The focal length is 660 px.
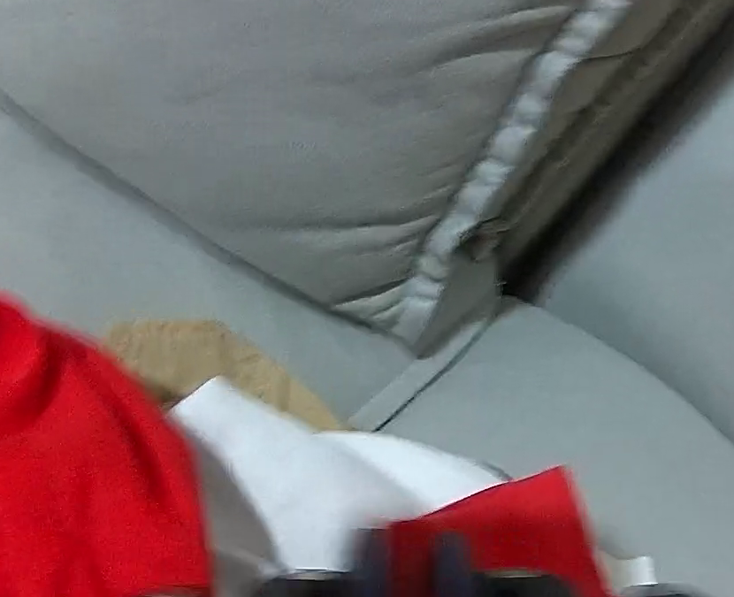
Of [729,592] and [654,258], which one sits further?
[654,258]

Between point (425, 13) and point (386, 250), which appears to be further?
point (386, 250)

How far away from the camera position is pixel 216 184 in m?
0.263

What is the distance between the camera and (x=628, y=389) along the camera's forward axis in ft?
1.133

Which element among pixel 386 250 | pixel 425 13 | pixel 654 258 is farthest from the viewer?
pixel 654 258

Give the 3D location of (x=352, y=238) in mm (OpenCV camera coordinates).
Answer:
(-6, -24, 260)

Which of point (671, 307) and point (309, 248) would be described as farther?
point (671, 307)

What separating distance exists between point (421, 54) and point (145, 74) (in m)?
0.114

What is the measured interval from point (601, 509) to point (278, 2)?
251mm

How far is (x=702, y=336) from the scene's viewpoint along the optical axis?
38.5 centimetres

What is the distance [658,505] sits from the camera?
0.292m

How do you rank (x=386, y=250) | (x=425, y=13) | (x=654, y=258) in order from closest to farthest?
(x=425, y=13)
(x=386, y=250)
(x=654, y=258)

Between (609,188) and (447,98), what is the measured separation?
0.681 ft

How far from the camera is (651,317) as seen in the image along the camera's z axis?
1.303 ft

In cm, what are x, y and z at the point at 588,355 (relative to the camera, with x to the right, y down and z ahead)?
(12.3, 3.0, 35.5)

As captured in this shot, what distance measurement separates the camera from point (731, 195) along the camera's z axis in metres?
0.359

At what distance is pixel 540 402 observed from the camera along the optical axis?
0.311m

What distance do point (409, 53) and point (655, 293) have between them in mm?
257

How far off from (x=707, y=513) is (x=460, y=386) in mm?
152

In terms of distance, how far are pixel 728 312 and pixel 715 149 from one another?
0.339 ft

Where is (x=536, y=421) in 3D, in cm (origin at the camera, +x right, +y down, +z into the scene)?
(8.0, 5.7, 30.2)

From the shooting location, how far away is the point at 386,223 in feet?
0.838

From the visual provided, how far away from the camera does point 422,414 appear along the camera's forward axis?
11.01 inches
